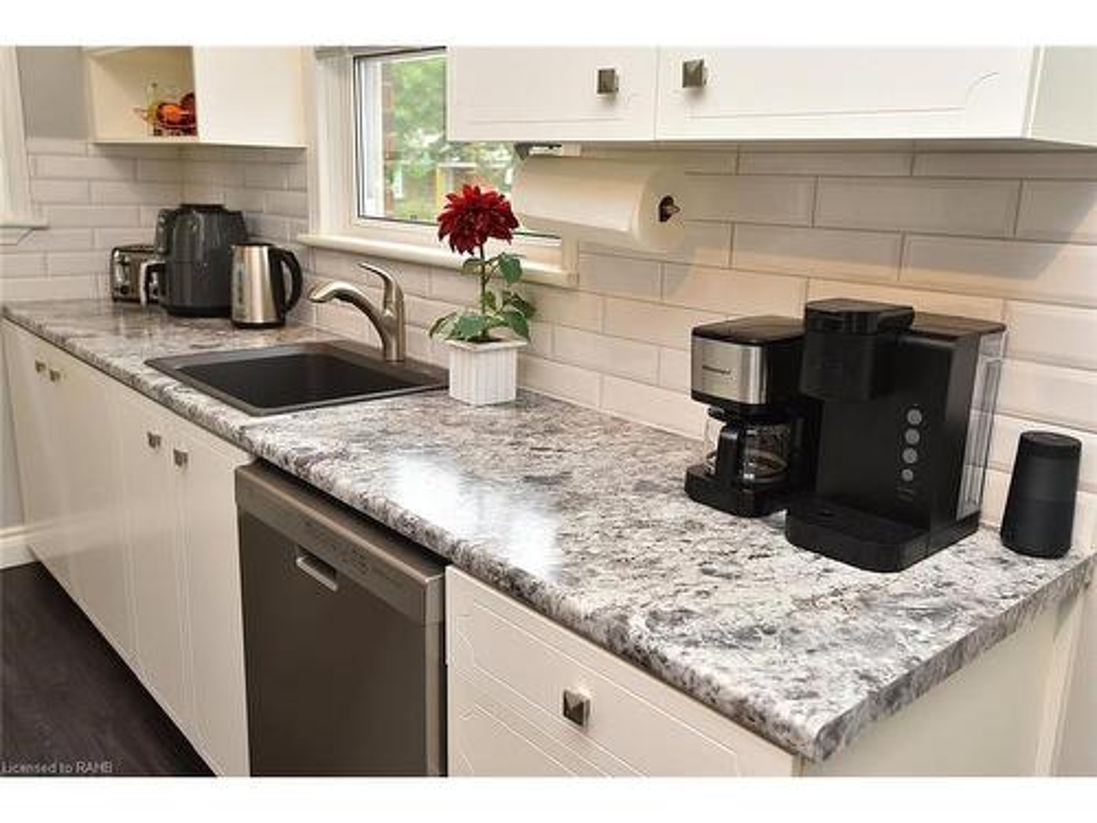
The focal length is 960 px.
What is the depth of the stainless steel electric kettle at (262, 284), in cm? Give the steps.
Edge pixels: (267, 242), (267, 328)
Real span: about 23.1 cm
Apparent span = 328 - 242 = 86 px
Depth = focal length * real span / apparent span = 960 * 23.1 / 86 = 257.9 cm
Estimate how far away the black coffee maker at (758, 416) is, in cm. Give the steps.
Edge pixels: (756, 315), (747, 517)
Real span: about 27.4 cm
Apparent span = sqrt((756 - 747)^2 + (517 - 315)^2) = 202 px
Depth = focal length * real span / apparent span = 960 * 27.4 / 202 = 130.2 cm
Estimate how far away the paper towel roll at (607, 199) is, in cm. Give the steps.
Edge pixels: (512, 187), (683, 213)
Real span: about 28.4 cm
Apparent span = sqrt((683 - 512)^2 + (213 - 187)^2) = 173 px
Depth = focal length * real span / apparent span = 960 * 28.4 / 173 = 157.6 cm
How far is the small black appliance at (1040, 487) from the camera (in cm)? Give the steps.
Edge pixels: (1050, 431), (1033, 557)
Real span: about 15.6 cm
Apparent span = sqrt((1050 - 1033)^2 + (557 - 431)^2) = 127 px
Depth = focal length * real span / apparent span = 960 * 15.6 / 127 = 117.9 cm
